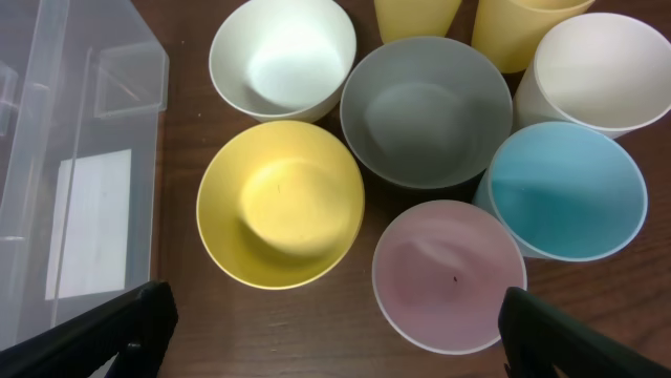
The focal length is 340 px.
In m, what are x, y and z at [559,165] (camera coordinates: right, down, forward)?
(0.146, -0.014, 0.216)

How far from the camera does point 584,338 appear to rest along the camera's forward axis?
0.065 m

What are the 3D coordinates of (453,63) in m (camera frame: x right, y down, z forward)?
(0.094, -0.096, 0.263)

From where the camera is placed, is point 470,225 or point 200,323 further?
point 200,323

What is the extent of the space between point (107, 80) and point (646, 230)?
473 millimetres

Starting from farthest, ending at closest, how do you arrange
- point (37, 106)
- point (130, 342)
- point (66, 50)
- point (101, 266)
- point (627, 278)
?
point (101, 266)
point (627, 278)
point (66, 50)
point (37, 106)
point (130, 342)

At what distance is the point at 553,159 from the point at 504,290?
9.3cm

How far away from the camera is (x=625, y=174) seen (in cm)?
18.1

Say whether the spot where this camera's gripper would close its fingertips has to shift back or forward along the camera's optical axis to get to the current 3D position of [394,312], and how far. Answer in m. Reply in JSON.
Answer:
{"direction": "forward", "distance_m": 0.089}

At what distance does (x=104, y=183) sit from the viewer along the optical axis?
0.989 feet

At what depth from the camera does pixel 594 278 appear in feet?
0.774

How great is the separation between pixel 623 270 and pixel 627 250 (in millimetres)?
15

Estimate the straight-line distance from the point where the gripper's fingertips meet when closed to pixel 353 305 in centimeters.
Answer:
16.7

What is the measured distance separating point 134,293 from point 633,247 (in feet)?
1.000

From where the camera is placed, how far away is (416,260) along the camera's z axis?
25.2cm

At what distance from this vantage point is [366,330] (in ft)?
0.808

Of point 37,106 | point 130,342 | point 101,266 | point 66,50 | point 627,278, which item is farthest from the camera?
point 101,266

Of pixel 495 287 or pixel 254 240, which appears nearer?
pixel 495 287

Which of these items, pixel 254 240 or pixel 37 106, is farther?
pixel 254 240

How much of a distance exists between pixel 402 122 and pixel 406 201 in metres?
0.068

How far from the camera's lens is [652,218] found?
0.793 feet

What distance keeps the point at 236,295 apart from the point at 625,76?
309 millimetres

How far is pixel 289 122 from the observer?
247 mm

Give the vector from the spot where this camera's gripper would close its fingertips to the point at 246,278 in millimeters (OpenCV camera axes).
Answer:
(-56, 26, 130)

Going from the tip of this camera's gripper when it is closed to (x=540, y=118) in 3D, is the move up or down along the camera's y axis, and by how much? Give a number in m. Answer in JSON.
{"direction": "up", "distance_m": 0.077}

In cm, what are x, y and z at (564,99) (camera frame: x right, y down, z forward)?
(18.0, -6.8, 26.2)

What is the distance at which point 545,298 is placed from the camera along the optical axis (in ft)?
0.776
